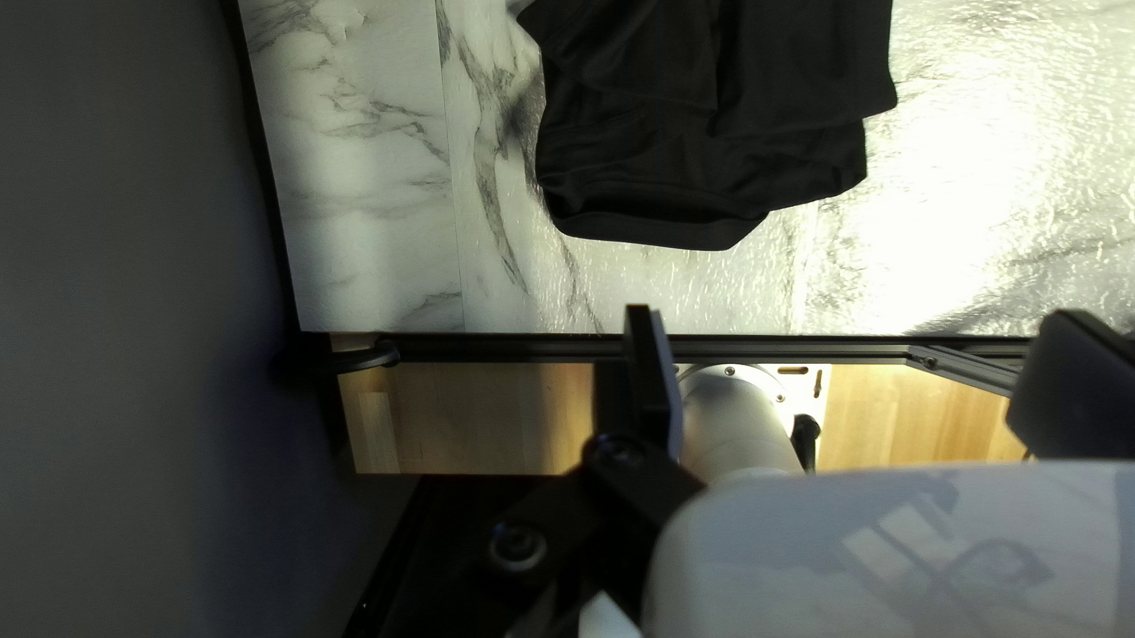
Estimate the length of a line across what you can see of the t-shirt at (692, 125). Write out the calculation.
Actual size ≈ 24.8 cm
Opposite edges: (540, 125), (862, 125)
Size in pixels = 862 - 540 = 322 px
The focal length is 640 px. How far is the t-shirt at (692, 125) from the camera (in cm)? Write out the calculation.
Depth = focal length · actual size / size in pixels = 640 · 24.8 / 322 = 49.3 cm
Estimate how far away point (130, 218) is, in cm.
42.6
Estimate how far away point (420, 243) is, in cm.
56.9
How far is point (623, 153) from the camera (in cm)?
49.3
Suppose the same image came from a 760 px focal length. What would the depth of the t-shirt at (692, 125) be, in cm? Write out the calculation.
Depth = focal length · actual size / size in pixels = 760 · 24.8 / 322 = 58.5 cm
